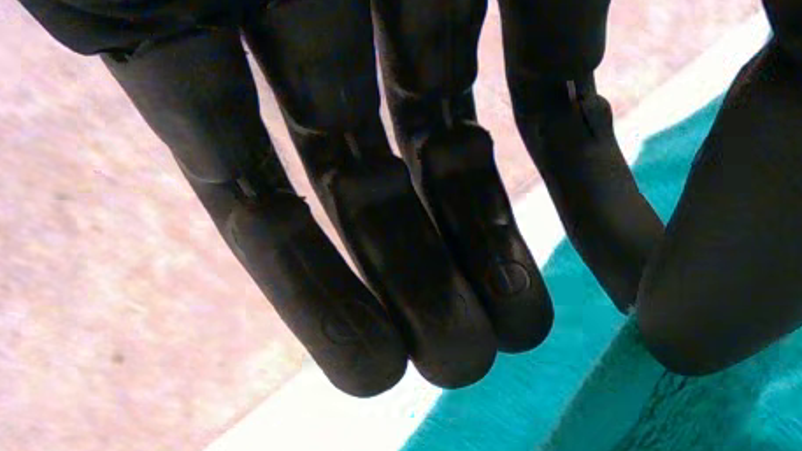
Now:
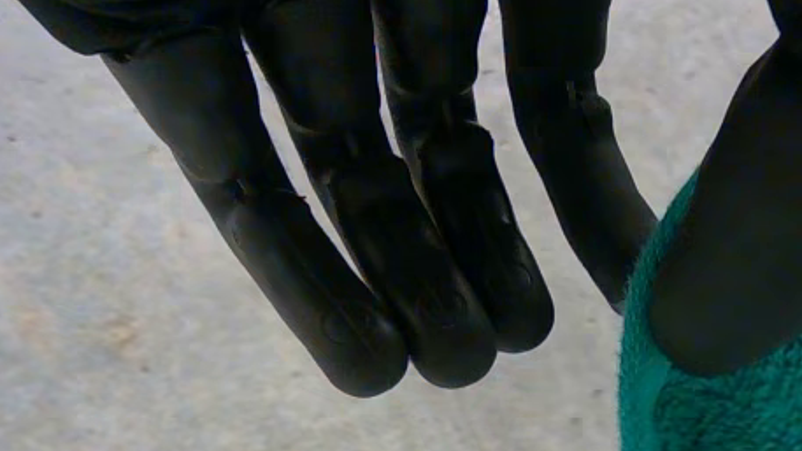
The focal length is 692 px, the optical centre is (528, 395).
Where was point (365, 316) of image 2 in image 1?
moved
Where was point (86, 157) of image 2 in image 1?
out of view
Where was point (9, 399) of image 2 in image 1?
out of view
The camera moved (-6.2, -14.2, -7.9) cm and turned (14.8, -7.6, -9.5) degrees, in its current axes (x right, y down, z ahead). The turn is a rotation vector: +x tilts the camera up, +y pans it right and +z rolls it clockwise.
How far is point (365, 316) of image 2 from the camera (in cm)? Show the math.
In image 1: it moved, so can't triangulate
Estimated depth ≈ 12.1 cm
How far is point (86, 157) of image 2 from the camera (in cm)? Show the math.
In image 1: out of view, so can't triangulate
Estimated depth ≈ 56.1 cm
